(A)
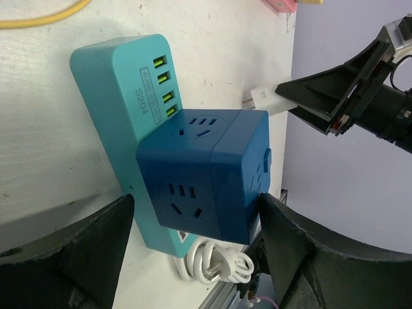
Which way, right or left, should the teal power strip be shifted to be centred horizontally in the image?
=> right
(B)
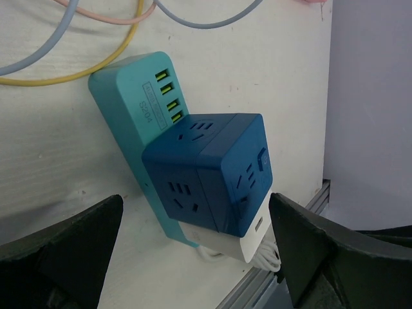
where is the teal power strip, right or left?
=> left
